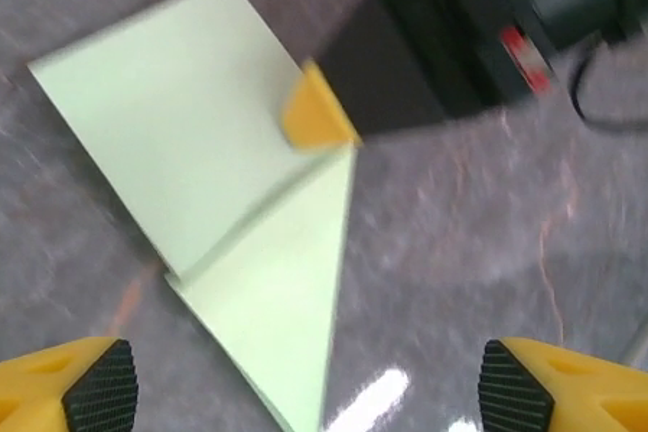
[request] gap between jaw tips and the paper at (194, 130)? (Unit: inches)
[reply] Estimated at 6.8in.
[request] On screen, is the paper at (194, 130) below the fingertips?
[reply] No.
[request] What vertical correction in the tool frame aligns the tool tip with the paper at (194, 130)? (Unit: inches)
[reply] It's 1.1in down.
